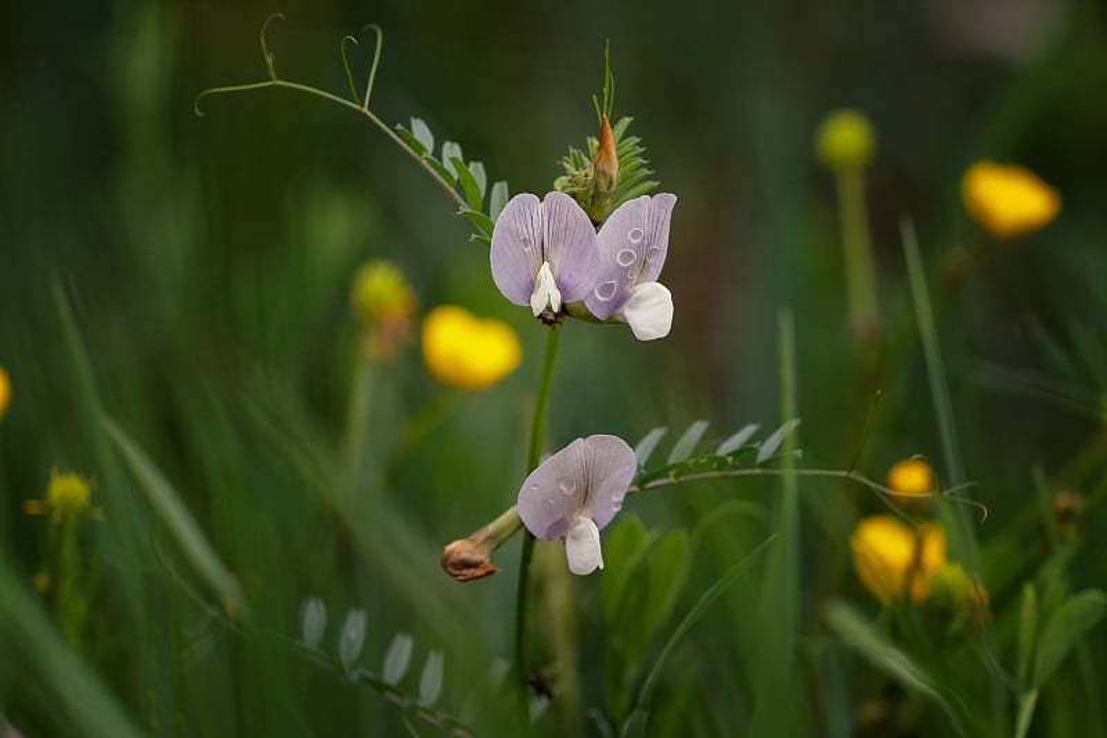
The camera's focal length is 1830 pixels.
the depth at the flower stem at (529, 537)?
Options: 59 cm | 28 cm

28 cm

I'd like to know which is nearer the camera: the vetch flower at (635, 267) or the green grass blade at (179, 522).
Options: the vetch flower | the green grass blade

the vetch flower

